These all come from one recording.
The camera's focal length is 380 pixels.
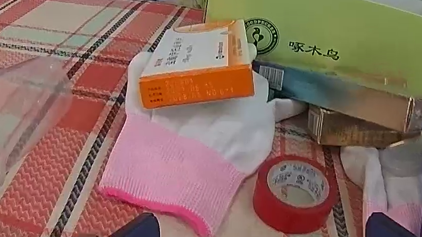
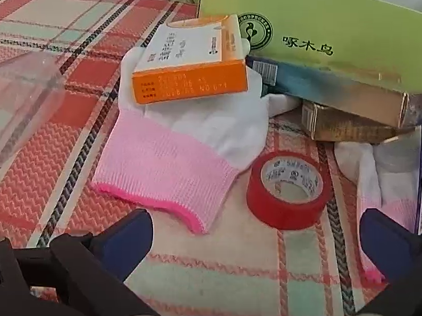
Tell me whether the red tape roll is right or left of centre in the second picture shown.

Right.

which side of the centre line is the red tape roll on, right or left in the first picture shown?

Right.

